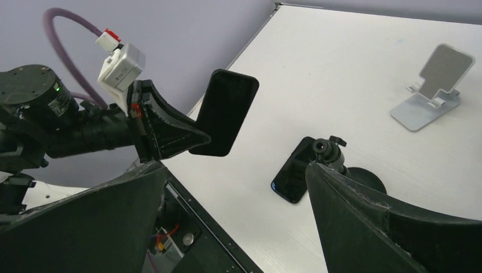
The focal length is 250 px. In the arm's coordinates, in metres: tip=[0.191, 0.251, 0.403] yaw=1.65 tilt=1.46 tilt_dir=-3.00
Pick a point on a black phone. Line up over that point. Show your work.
Black phone: pixel (233, 86)
Where the gripper would land: (336, 250)
Gap right in the image ≈ -0.054 m
Gap up in the image ≈ 0.167 m
Image right, in the arm's axes = (cos(yaw), sin(yaw)) = (cos(1.65), sin(1.65)) = (-0.079, 0.997)
Image up, in the arm's axes = (-sin(yaw), cos(yaw)) = (-0.997, -0.079)
Move = gap right × image right + gap up × image up = -0.054 × (-0.079, 0.997) + 0.167 × (-0.997, -0.079) = (-0.162, -0.067) m
Target = tip + move = (0.191, 0.251) + (-0.162, -0.067) = (0.029, 0.184) m
Distance to move = √((-0.162)² + (-0.067)²) = 0.175 m
Lined up already (within 0.02 m)? 0.175 ≥ 0.02, so no
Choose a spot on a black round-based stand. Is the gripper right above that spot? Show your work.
Black round-based stand: pixel (362, 176)
Where the gripper would land: (336, 250)
Gap right in the image ≈ 0.076 m
Gap up in the image ≈ 0.127 m
Image right, in the arm's axes = (cos(yaw), sin(yaw)) = (cos(1.65), sin(1.65)) = (-0.079, 0.997)
Image up, in the arm's axes = (-sin(yaw), cos(yaw)) = (-0.997, -0.079)
Move = gap right × image right + gap up × image up = 0.076 × (-0.079, 0.997) + 0.127 × (-0.997, -0.079) = (-0.133, 0.066) m
Target = tip + move = (0.191, 0.251) + (-0.133, 0.066) = (0.058, 0.317) m
Distance to move = √((-0.133)² + 0.066²) = 0.148 m
Lined up (within 0.02 m)? 0.148 ≥ 0.02, so no
